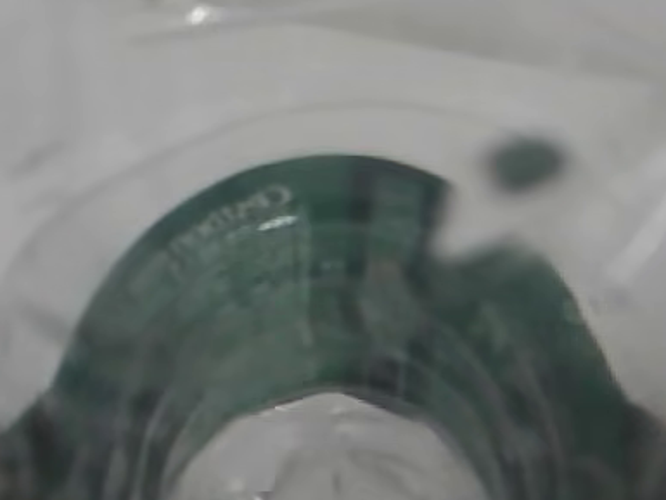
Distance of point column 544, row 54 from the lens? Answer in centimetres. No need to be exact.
Somewhere near 37 cm.
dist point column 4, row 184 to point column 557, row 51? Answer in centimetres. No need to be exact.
Looks like 24 cm.
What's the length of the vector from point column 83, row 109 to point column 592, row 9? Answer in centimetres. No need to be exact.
Estimated: 22 cm.
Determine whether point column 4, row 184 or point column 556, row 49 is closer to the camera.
I'd say point column 4, row 184.
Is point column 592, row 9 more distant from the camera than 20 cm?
Yes
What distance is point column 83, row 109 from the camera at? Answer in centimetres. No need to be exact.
33 cm.
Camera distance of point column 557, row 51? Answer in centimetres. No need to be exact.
Around 37 cm.
